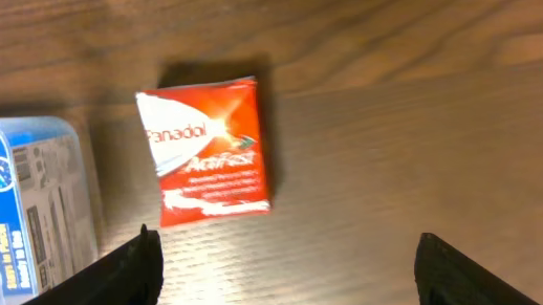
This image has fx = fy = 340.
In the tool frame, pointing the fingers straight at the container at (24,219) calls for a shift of 135 mm to the left and 40 mm down.
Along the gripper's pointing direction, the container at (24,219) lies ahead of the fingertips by 66 mm.
